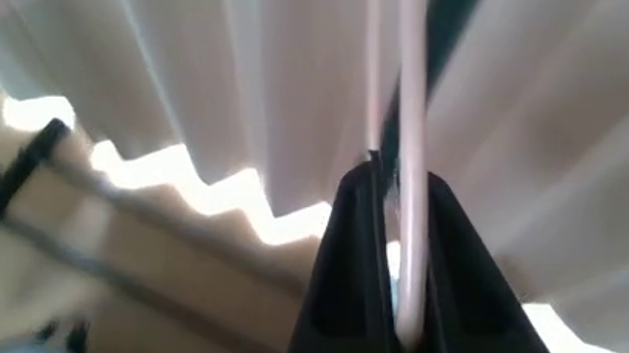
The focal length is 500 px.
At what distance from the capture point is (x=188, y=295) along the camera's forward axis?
1.05 metres

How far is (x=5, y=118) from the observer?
1.17 meters

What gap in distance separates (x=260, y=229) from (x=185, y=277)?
0.18 metres

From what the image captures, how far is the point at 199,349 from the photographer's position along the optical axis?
101.1 centimetres

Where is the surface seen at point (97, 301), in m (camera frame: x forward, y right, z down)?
(1.041, -0.438, 0.256)

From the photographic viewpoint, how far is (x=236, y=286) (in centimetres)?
105.7

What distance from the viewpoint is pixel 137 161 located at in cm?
114.5

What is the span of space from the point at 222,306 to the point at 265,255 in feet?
0.45

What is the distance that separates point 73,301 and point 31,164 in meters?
0.32

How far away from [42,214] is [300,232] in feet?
1.79

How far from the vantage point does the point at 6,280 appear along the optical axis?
1052 mm

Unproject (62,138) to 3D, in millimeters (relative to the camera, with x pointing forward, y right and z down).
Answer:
(1157, -554, -81)

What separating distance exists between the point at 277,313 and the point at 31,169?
0.62 m

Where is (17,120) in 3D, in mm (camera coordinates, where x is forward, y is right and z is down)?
(1174, -657, -123)

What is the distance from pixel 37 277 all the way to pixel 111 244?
15.3 cm

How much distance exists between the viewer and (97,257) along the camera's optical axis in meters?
1.07

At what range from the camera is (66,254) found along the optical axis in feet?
3.52

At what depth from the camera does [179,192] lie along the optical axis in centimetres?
112.5
